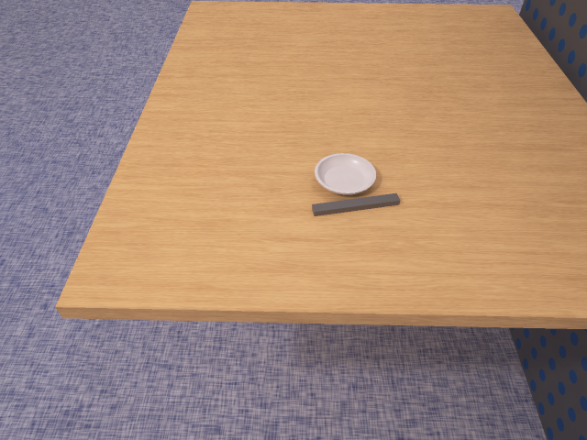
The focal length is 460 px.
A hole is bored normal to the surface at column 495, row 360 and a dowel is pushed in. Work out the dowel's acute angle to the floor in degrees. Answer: ~90 degrees
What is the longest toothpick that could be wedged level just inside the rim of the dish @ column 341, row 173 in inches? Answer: ~3 inches
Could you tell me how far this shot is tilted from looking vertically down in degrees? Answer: ~44 degrees
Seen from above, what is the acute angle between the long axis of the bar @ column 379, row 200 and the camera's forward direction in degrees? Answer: ~79 degrees
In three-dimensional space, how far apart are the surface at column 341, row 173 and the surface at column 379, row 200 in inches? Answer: ~3 inches
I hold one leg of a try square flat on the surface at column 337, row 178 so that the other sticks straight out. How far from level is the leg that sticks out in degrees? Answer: ~90 degrees
